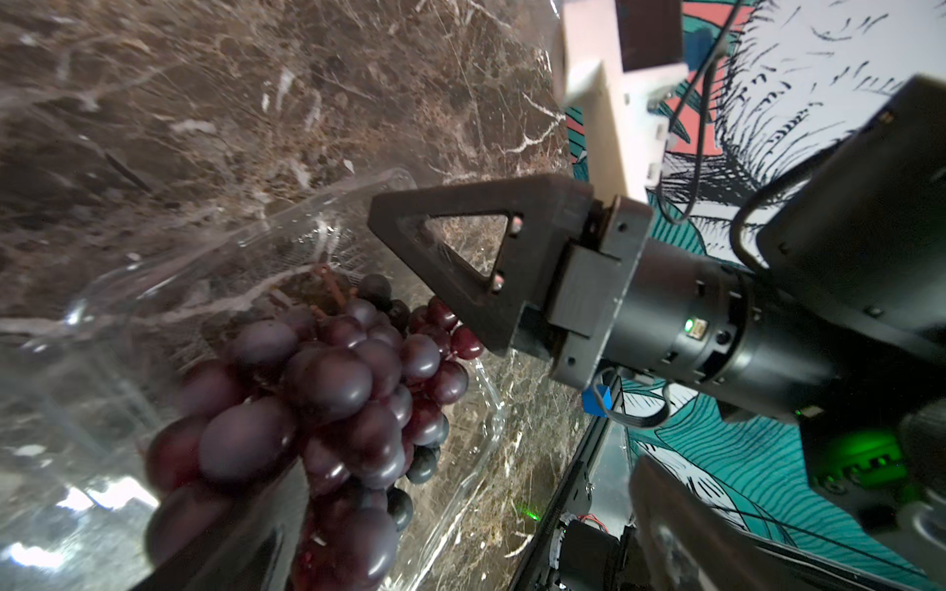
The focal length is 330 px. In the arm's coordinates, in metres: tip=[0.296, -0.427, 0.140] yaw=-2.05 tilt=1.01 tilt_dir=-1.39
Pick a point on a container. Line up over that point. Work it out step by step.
Container: at (90, 382)
Going straight down, the gripper lands at: (281, 405)
Offset right in the image ≈ -0.067 m
Offset up in the image ≈ 0.020 m
Image right, in the arm's axes = (cos(yaw), sin(yaw)) = (cos(-2.05), sin(-2.05)) = (-0.461, -0.887)
Image up, in the arm's axes = (-sin(yaw), cos(yaw)) = (0.887, -0.461)
Move = offset right × image right + offset up × image up = -0.067 × (-0.461, -0.887) + 0.020 × (0.887, -0.461) = (0.049, 0.050) m
Target = tip + move = (0.296, -0.427) + (0.049, 0.050) = (0.345, -0.377) m
Distance to move = √(0.049² + 0.050²) = 0.070 m
Lined up already (within 0.02 m)? 0.070 ≥ 0.02, so no
